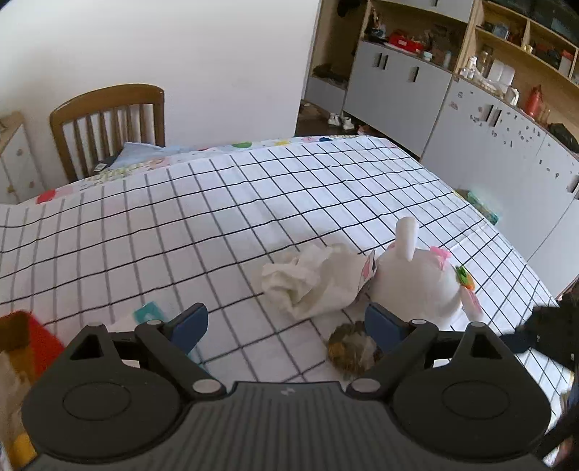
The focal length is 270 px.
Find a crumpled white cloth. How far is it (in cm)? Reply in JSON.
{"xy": [315, 282], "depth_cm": 25.7}
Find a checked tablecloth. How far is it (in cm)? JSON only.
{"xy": [217, 203], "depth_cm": 37.1}
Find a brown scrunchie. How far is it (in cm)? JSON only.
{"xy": [351, 349], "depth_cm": 22.9}
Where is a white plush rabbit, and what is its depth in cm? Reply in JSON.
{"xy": [416, 286], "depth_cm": 22.8}
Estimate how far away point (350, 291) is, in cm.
27.0
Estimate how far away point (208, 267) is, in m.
0.295
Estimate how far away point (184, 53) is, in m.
0.804
